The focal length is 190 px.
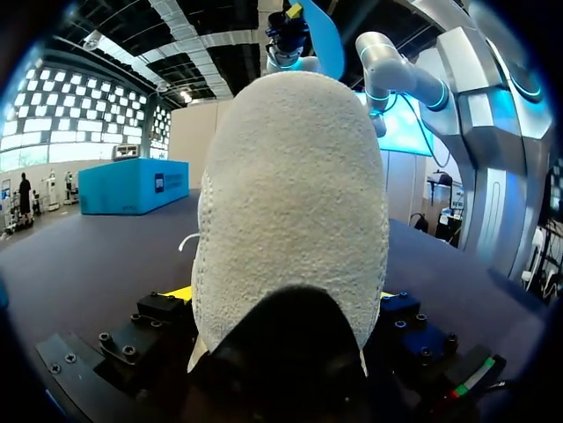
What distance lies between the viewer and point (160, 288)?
0.432 ft

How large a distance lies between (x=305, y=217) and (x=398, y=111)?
2.039 m

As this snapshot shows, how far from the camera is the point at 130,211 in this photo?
1.175 feet

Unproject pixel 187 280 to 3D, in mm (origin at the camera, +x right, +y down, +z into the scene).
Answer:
(-87, 61, 153)

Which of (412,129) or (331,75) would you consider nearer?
(331,75)

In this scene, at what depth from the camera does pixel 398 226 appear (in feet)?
1.206

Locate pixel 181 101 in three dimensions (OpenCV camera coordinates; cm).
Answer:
(-383.7, -445.1, 551.8)

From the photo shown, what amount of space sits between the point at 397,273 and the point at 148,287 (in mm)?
254

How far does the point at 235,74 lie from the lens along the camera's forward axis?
191.60 inches

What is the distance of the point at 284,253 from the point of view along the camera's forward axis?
47 mm

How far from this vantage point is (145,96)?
4.356 meters

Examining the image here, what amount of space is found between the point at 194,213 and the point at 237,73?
666.9cm

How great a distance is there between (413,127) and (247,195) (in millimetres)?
2004

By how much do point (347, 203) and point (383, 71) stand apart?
500mm

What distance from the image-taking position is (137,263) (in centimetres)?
16.4

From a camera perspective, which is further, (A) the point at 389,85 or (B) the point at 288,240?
(A) the point at 389,85

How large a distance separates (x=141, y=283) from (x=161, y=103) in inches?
315.04

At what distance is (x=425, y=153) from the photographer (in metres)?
1.330

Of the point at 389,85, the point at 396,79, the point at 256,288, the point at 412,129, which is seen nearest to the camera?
the point at 256,288

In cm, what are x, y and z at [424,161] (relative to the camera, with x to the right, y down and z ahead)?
(224.8, -84.2, 215.9)

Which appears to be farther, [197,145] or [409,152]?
[197,145]

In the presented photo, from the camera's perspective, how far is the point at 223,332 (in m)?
0.047

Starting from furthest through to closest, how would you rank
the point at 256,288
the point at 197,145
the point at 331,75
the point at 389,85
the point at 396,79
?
the point at 197,145
the point at 389,85
the point at 396,79
the point at 331,75
the point at 256,288
